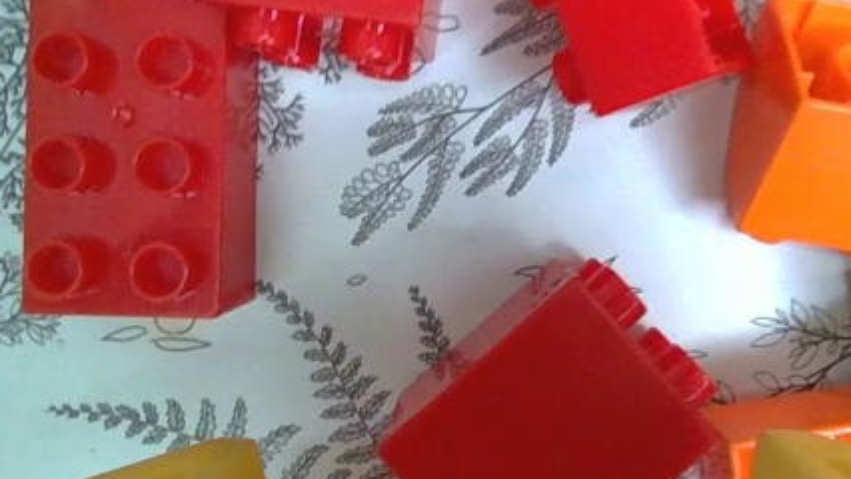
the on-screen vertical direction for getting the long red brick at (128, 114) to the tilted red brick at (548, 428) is down
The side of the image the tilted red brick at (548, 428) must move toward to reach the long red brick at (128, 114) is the left.
